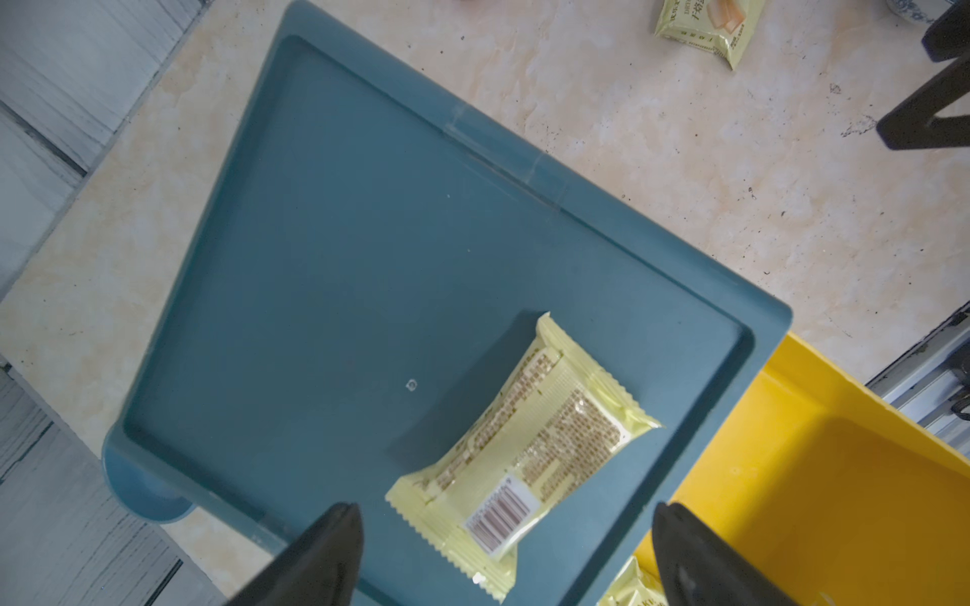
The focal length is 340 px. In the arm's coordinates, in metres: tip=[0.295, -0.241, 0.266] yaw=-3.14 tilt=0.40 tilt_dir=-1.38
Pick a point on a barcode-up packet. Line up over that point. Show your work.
Barcode-up packet: pixel (561, 419)
Going straight down, the gripper lands at: (500, 472)
Offset right in the picture ≈ 0.020 m
Offset up in the picture ≈ 0.018 m
Picture right, in the arm's axes = (cos(yaw), sin(yaw)) = (cos(-3.14), sin(-3.14)) = (-1.000, -0.002)
Picture up, in the arm's axes = (-sin(yaw), cos(yaw)) = (0.002, -1.000)
Move = offset right × picture right + offset up × picture up = 0.020 × (-1.000, -0.002) + 0.018 × (0.002, -1.000) = (-0.020, -0.018) m
Target = tip + move = (0.295, -0.241) + (-0.020, -0.018) = (0.275, -0.259) m
Distance to move = √((-0.020)² + (-0.018)²) = 0.027 m
Lined up before the move (within 0.02 m)? 0.027 ≥ 0.02, so no
